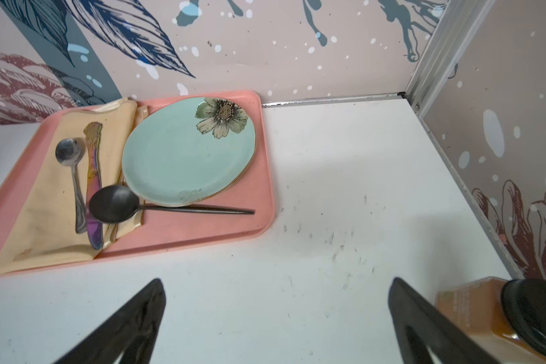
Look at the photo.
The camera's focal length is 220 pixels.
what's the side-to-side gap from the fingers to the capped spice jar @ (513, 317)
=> right by 16.0 centimetres
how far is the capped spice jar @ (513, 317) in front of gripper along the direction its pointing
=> 3.1 centimetres
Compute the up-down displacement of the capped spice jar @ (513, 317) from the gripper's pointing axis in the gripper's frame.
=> down by 6.9 centimetres
